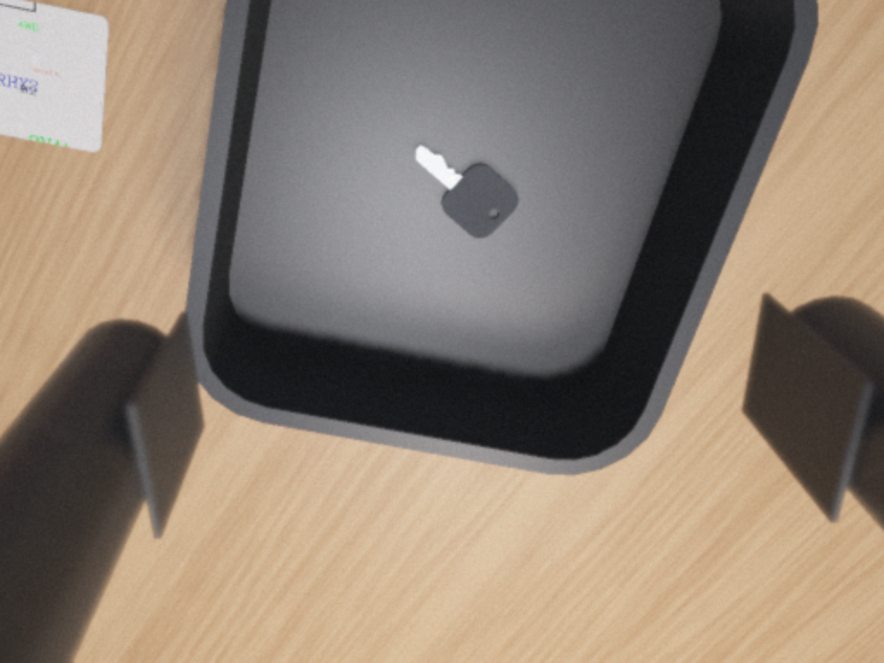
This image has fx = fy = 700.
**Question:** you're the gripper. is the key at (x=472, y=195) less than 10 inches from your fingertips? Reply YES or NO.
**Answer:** YES.

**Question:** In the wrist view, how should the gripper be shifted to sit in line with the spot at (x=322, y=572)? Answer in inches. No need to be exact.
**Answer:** Left 2 inches, down 10 inches.

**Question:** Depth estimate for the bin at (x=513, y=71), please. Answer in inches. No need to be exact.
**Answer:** 11 inches.

